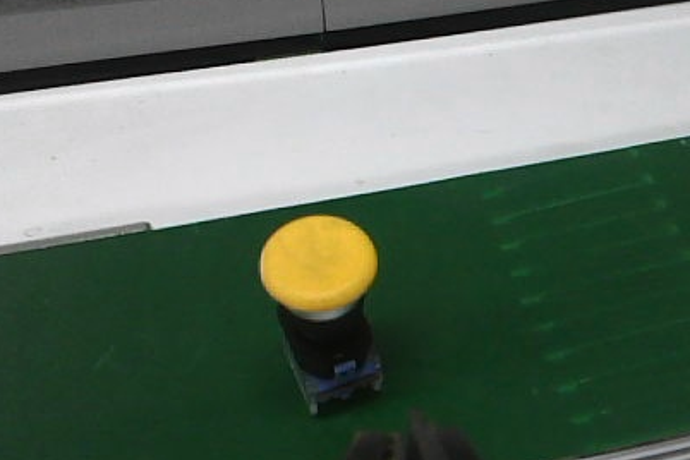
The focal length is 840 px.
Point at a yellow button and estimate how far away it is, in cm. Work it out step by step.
Location: (320, 261)
Opposite edges: (261, 263), (376, 263)
Size in the image = 376 - 261 = 115 px
True size ~ 3.7 cm
Depth = focal length * true size / size in the image = 840 * 3.7 / 115 = 27.0 cm
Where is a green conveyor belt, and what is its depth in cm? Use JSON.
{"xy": [678, 287], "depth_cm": 35.7}
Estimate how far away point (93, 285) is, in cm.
35.5
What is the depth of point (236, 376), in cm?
33.1
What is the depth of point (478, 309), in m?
0.35
